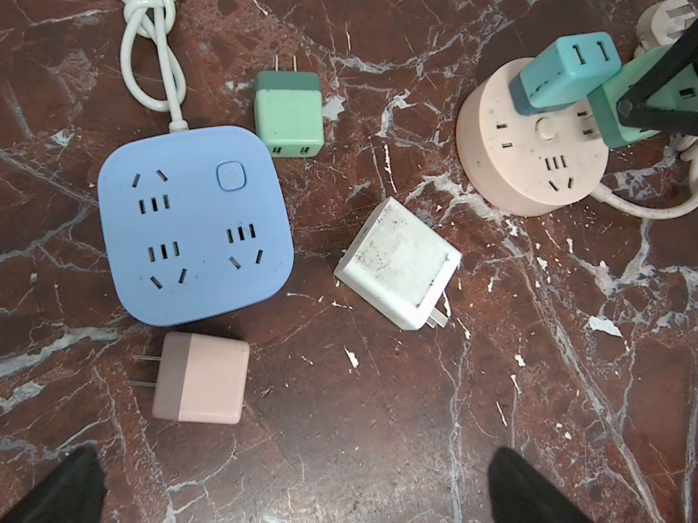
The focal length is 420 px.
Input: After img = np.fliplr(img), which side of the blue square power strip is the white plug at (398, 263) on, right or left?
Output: Left.
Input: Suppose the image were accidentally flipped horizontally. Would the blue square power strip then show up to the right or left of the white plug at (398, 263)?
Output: Right.
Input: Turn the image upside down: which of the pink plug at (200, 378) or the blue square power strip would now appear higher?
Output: The pink plug.
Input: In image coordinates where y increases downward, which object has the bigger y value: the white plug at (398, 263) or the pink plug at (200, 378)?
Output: The pink plug.
